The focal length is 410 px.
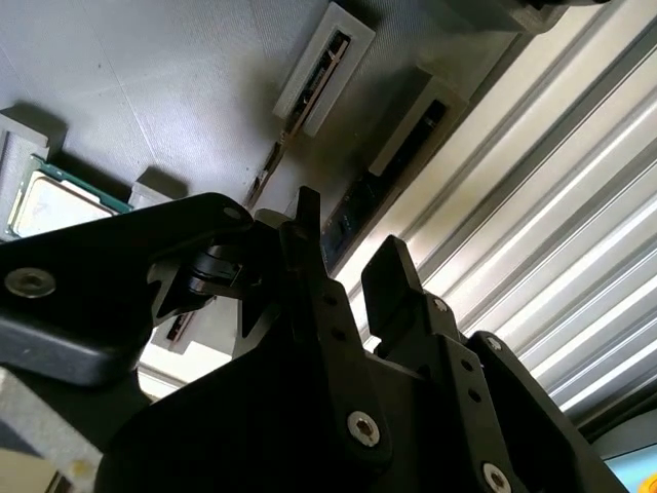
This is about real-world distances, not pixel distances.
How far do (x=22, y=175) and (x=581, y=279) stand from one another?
0.244 meters

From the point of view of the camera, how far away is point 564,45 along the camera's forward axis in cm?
14.5

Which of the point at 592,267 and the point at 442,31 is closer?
the point at 442,31

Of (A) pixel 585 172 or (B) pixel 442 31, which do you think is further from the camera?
(A) pixel 585 172

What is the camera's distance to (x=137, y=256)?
3.17 inches

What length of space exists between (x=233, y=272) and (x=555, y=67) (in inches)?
5.41

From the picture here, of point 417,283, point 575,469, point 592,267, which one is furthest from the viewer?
point 592,267

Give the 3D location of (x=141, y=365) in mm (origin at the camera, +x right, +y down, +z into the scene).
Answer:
(-103, 66, 222)

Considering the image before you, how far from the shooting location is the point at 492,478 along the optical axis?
0.063m

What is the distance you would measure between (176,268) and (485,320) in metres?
0.166

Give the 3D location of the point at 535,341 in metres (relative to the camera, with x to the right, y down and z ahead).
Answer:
(0.113, 0.052, 0.218)

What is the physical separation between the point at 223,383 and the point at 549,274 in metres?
0.178

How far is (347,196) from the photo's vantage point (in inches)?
6.38

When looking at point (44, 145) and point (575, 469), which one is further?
point (44, 145)

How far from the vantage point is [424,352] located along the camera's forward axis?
0.326 ft

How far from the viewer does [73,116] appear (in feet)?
0.472

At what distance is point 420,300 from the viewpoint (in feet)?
0.387

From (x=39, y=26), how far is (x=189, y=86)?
0.159ft

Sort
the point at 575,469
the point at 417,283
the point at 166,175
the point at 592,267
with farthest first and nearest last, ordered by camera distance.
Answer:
the point at 592,267 → the point at 166,175 → the point at 417,283 → the point at 575,469

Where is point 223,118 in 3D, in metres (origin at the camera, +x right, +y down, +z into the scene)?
(-0.038, -0.046, 0.147)

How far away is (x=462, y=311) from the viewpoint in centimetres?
20.5

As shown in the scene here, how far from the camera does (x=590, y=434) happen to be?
0.834 feet
